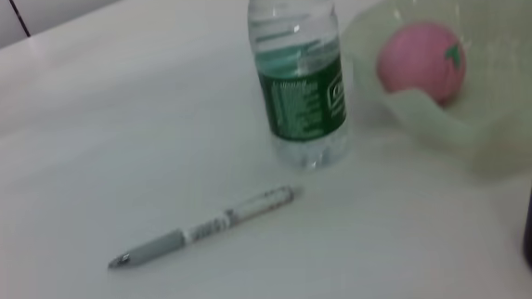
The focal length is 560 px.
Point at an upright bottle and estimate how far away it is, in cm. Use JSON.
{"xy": [299, 84], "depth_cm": 38.2}
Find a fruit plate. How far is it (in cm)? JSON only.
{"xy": [458, 129], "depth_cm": 36.9}
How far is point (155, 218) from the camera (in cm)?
43.0
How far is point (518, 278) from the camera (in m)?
0.32
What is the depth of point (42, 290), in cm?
39.8
